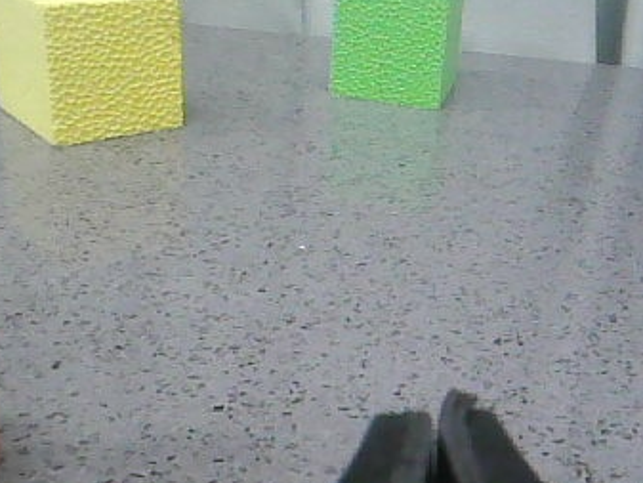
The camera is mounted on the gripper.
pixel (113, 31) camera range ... 41.1 centimeters.
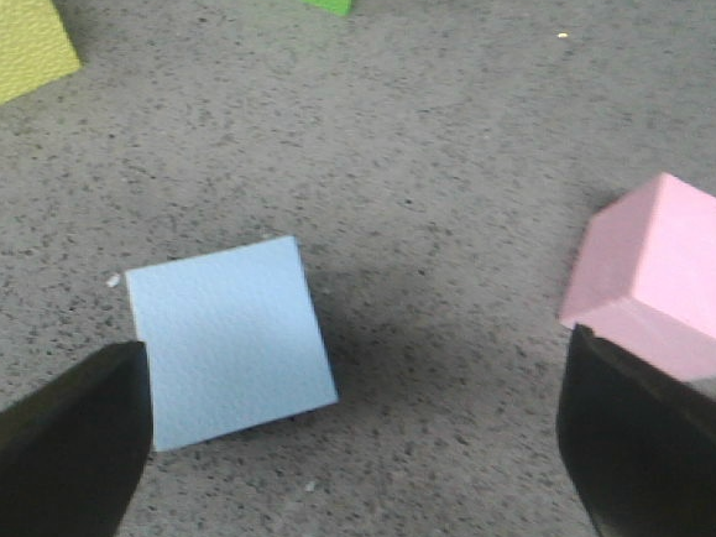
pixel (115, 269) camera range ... 26.6 centimeters.
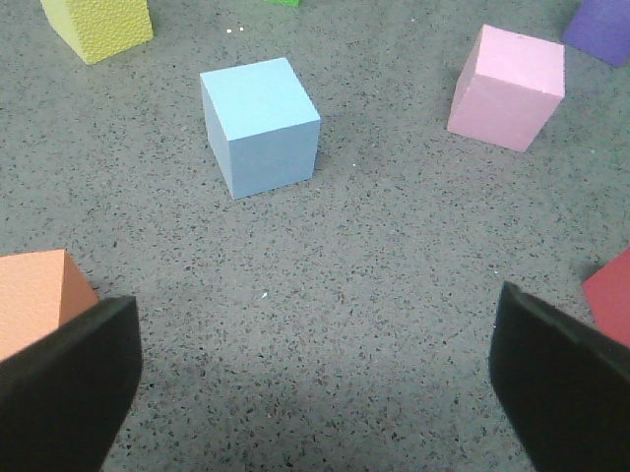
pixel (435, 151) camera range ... 37.3 centimeters.
